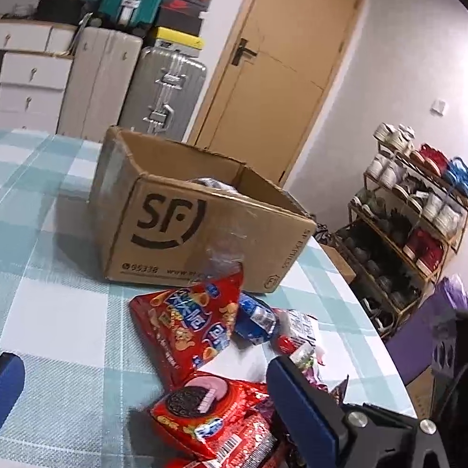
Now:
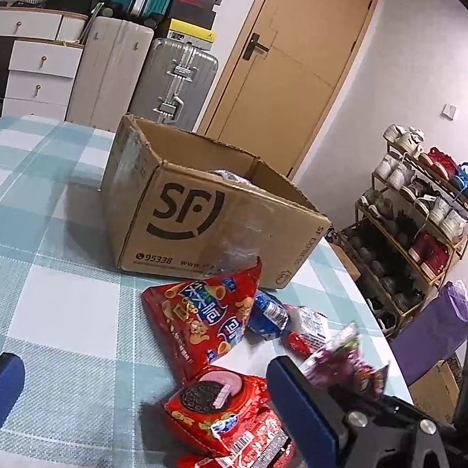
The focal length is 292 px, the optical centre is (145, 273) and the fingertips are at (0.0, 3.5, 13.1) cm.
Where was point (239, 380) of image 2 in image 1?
[225, 384]
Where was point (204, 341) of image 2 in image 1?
[190, 348]
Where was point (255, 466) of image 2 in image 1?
out of view
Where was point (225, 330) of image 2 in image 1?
[210, 335]
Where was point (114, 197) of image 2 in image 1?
[101, 208]
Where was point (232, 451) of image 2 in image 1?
[219, 454]
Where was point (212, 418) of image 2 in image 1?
[196, 422]
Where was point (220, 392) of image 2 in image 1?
[205, 397]
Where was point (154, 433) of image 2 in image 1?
[142, 438]
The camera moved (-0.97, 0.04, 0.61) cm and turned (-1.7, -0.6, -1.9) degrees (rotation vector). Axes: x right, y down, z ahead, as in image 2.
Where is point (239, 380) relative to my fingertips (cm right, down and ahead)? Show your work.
Same point in image 1: (225, 384)
Lens distortion: too large to triangulate
Depth by eye ≈ 18.7 cm
Right of the camera ≈ 6.6 cm
Down from the camera ≈ 7.5 cm
From the fingertips = (right, down, depth) - fingertips = (6.6, 7.5, 18.7) - (0.0, 3.5, 13.1) = (6.6, 4.0, 5.6) cm
Is that point where the fingertips would close? no
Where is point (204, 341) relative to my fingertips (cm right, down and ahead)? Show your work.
Same point in image 1: (190, 348)
Lens distortion: small
With the camera's turn undone = (190, 348) rotated by (1.7, 0.6, 1.9) degrees = (190, 340)
Disparity in x = 190 - 204 = -14 px
Pixels from centre = 190 - 145 = 45 px
Depth = (focal length * move right - pixels from centre * move ahead) / disparity = (292 * (-0.97) - 45 * 0.61) / (-14) = (-283.24 - 27.45) / (-14) = -310.69 / (-14) = 22.2 cm
Right of the camera ≈ 4.6 cm
Down from the camera ≈ 5.4 cm
From the fingertips = (right, down, depth) - fingertips = (4.6, 5.4, 22.2) - (0.0, 3.5, 13.1) = (4.6, 1.9, 9.1) cm
Is that point where the fingertips would close? no
